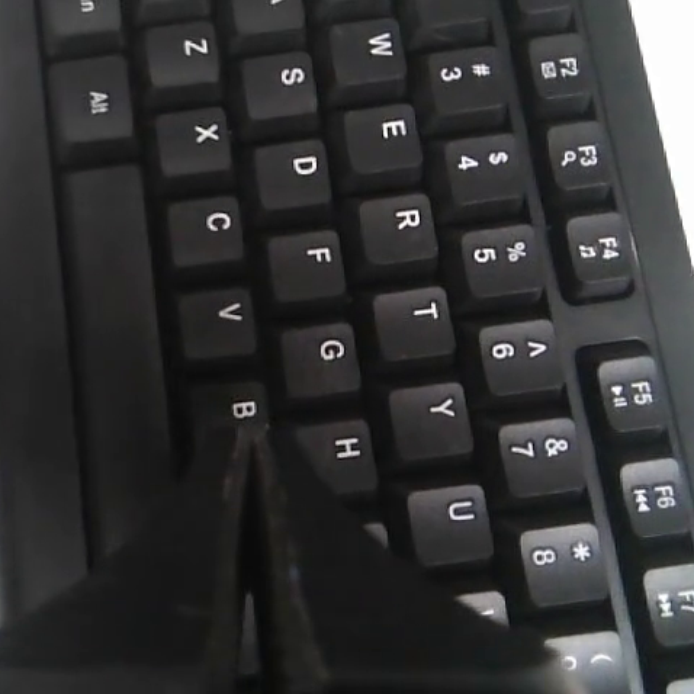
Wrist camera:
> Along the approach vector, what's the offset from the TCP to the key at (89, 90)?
5.2 cm
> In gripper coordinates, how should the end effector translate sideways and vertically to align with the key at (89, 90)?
left 3.2 cm, then up 6.6 cm
